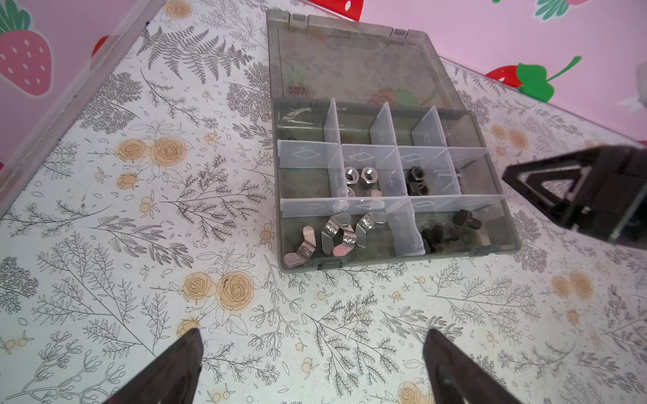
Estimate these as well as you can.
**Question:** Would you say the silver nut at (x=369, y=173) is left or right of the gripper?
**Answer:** right

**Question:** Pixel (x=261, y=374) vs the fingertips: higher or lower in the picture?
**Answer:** lower

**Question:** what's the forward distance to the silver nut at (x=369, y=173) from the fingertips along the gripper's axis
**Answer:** 241 mm

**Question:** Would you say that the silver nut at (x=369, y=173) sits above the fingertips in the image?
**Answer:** yes

